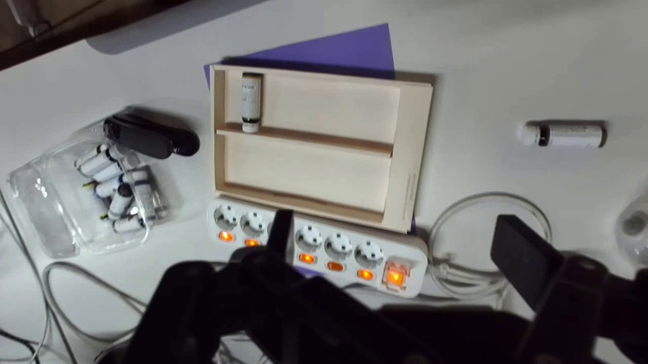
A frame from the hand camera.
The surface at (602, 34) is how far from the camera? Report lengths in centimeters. I'd estimate 39.2 cm.
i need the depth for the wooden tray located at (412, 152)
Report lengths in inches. Approximately 18.1 in.
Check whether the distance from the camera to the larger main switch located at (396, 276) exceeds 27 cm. yes
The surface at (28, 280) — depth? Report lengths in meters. Estimated at 0.737 m.
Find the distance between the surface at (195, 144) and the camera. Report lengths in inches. That's 21.7 in.
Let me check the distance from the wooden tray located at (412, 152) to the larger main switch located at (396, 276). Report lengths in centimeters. 16.5 cm or so.
